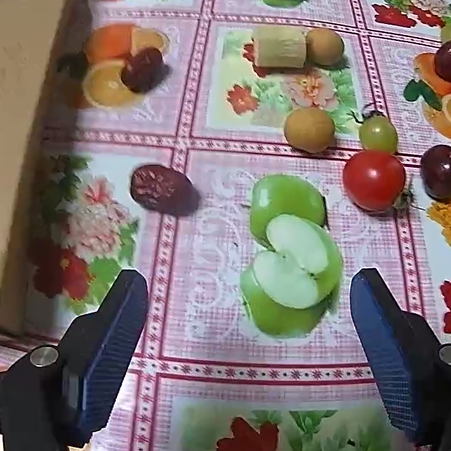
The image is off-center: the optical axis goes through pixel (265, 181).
[request] in camera coordinates (x right, y down, z forward), what is the position of the brown kiwi? use centimetres.
[reply] [3.3, -2.2, 21.3]
[request] Determine the 3D coordinates of the dark plum in the camera frame, defined as x right, y down, z forward, and express them in centimetres.
[reply] [10.7, -0.5, 20.2]
